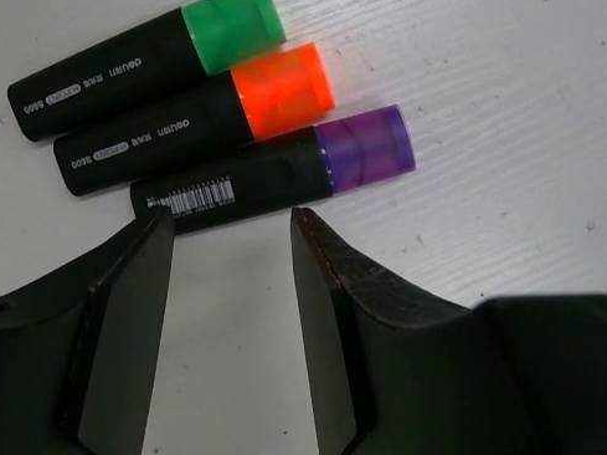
Which is safer from a crop that removes the bottom part of the photo, the green-ended marker seen at (147, 73) or the purple-ended marker seen at (271, 172)? the green-ended marker
An arrow in the image starts at the green-ended marker seen at (147, 73) and ends at the purple-ended marker seen at (271, 172). Ignoring vertical movement, which way does it point, right or left? right
If this photo were flipped top-to-bottom, would the green-ended marker seen at (147, 73) appear to the left or right of the purple-ended marker seen at (271, 172)? left
Compared with the spot now at the image centre, does the orange-ended marker seen at (190, 122) slip out of the picture later or earlier when the camera turns right? earlier
